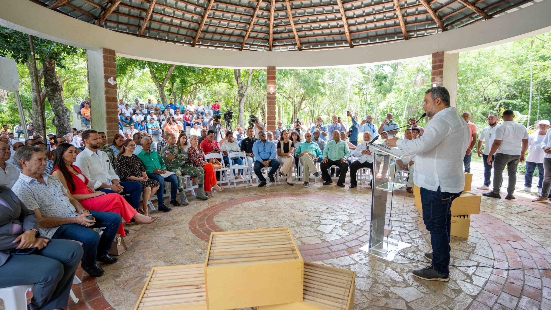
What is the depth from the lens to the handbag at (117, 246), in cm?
331.4
